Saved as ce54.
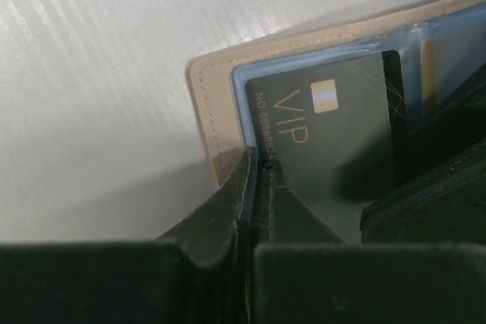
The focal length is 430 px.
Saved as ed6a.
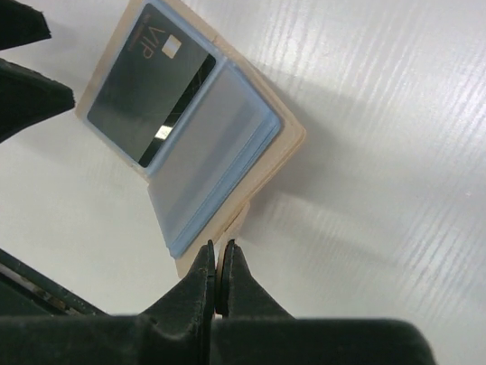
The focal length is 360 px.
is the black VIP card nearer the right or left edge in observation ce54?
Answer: right
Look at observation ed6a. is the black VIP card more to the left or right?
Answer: left
